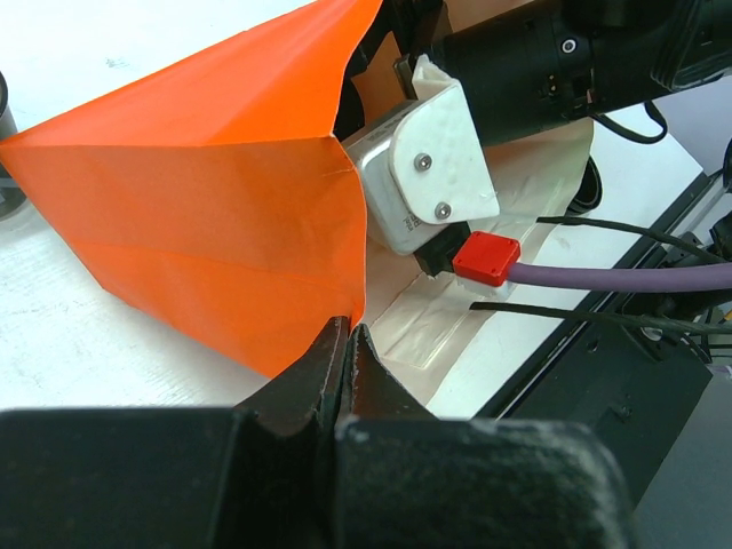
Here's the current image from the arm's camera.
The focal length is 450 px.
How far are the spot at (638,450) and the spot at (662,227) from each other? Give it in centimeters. approximately 29.5 cm
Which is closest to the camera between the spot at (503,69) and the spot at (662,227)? the spot at (503,69)
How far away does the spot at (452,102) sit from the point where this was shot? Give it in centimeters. approximately 14.5 cm
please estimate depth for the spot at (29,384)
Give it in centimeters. approximately 28.4 cm
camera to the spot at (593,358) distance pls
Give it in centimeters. approximately 44.2 cm
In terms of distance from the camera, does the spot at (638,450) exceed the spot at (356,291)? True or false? true
